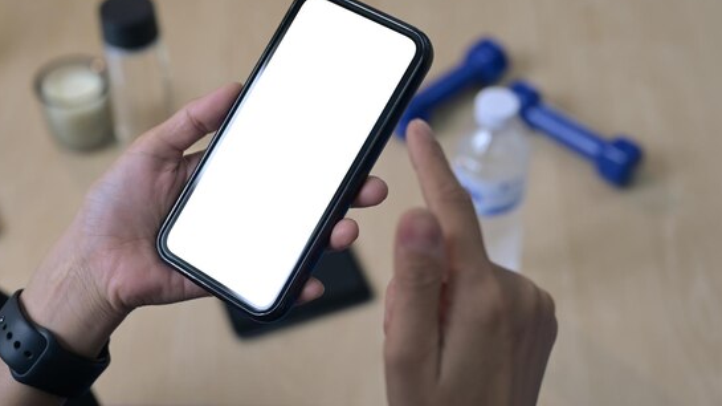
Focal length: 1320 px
(1) How wide is the black phone case at pixel 347,182 where the fingers would close on it?
a: 68 millimeters
b: 26 millimeters
c: 42 millimeters
Solution: a
(2) Verify: width of the smartphone at pixel 294,151 > 130 millimeters?
a: No
b: Yes
Solution: a
(3) depth from camera for the smartphone at pixel 294,151
a: 893 millimeters
b: 618 millimeters
c: 428 millimeters
d: 296 millimeters
Solution: b
